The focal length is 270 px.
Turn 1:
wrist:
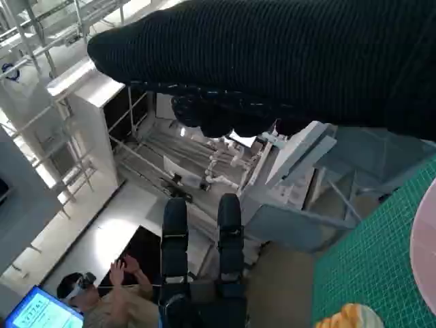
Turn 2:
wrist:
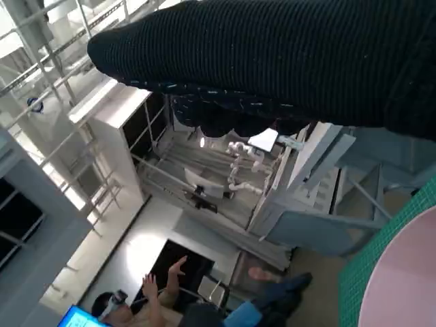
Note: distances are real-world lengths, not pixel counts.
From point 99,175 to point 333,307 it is three hundred five centimetres.
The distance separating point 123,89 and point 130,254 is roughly two hundred thirty-four centimetres.
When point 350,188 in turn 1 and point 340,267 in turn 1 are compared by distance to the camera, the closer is point 340,267 in turn 1.
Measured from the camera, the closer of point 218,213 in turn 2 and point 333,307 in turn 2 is point 333,307 in turn 2.
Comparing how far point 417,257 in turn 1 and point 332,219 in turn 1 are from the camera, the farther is point 332,219 in turn 1.
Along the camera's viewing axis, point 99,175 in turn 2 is three hundred sixty-four centimetres out.
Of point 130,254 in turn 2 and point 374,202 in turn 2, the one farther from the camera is point 130,254 in turn 2.
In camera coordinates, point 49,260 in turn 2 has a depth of two hundred seventy-seven centimetres.
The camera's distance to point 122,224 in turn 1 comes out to four hundred one centimetres.
